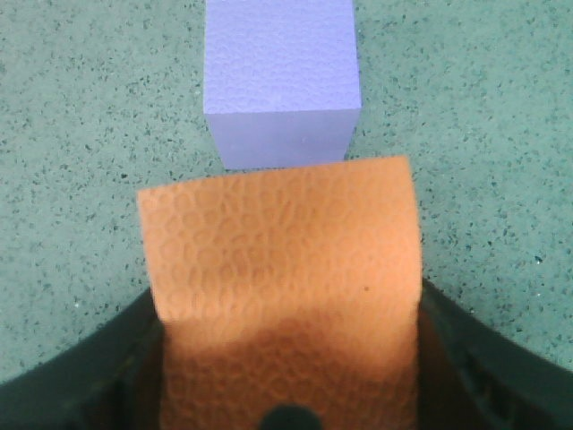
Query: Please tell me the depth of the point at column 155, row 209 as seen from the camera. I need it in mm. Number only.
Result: 90
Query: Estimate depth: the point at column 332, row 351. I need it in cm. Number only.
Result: 9.3
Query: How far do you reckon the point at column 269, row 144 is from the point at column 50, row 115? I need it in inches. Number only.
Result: 4.8
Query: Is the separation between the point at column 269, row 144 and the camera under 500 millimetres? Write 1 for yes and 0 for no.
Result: 1
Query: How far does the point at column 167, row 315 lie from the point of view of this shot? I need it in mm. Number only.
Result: 90
